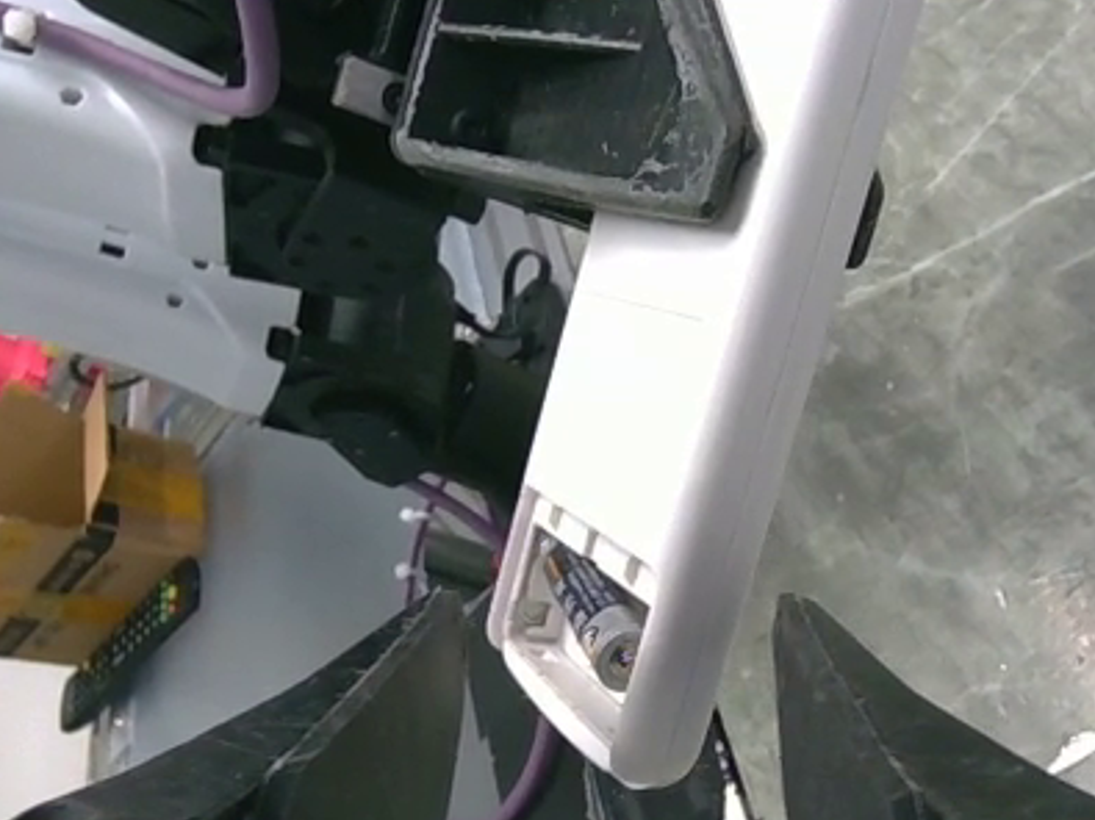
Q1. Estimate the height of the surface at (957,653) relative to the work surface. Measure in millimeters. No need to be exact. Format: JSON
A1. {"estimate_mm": 0}

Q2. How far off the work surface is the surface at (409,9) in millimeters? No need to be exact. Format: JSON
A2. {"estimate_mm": 236}

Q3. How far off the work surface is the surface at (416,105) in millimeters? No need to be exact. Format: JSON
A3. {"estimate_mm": 231}

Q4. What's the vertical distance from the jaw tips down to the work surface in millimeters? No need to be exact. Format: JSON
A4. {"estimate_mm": 206}

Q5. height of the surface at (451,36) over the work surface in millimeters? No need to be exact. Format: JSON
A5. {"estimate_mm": 232}

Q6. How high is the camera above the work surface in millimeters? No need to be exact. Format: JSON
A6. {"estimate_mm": 304}

